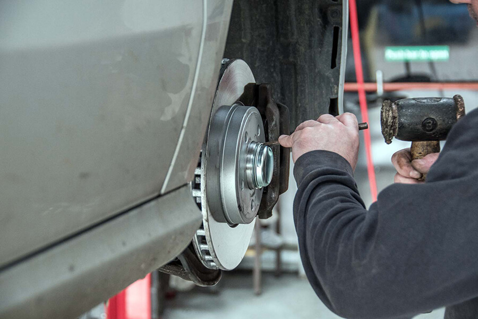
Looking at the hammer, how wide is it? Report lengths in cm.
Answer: 11.0
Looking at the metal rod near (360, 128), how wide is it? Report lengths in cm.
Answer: 1.0
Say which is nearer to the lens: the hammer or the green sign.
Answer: hammer
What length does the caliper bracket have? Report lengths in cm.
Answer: 20.0
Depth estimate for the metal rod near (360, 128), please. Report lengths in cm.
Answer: 104.2
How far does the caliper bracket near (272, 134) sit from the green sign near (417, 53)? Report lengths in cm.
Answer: 224.9
